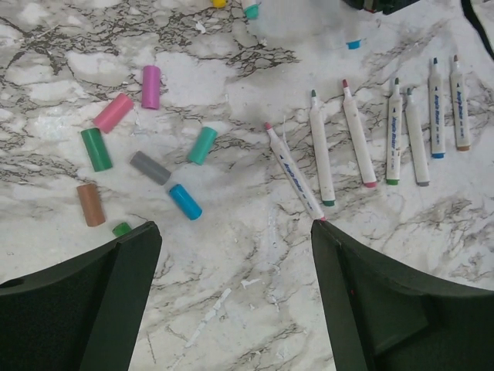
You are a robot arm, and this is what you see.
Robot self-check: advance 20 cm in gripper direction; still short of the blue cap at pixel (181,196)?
no

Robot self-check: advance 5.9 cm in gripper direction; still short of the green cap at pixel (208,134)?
yes

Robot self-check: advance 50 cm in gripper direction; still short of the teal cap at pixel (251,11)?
no

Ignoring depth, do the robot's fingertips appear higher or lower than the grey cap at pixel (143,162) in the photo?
lower

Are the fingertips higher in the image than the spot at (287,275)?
yes

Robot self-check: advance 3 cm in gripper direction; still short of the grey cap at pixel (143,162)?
yes

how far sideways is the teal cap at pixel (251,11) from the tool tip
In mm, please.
right: 10

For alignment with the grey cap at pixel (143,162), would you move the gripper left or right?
left

